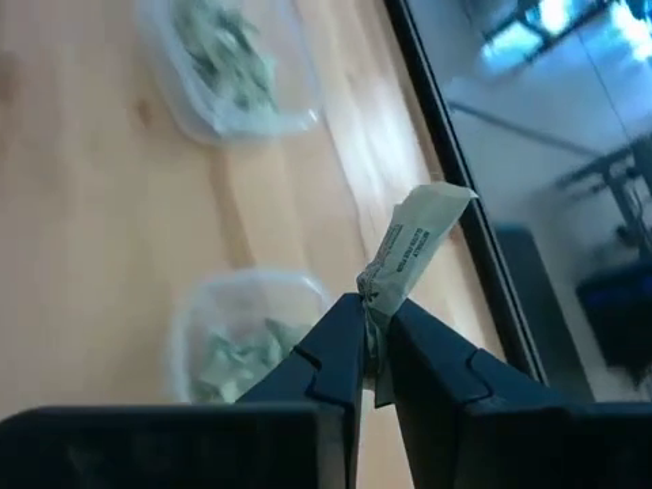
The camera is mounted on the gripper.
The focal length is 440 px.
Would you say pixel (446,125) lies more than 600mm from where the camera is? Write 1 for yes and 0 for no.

0

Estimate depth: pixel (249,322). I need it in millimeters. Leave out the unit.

219

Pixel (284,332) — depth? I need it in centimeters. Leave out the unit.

21.1

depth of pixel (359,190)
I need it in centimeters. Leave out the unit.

34.6

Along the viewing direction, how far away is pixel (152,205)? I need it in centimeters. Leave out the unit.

24.2

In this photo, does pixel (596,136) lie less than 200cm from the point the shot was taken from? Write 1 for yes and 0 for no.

0

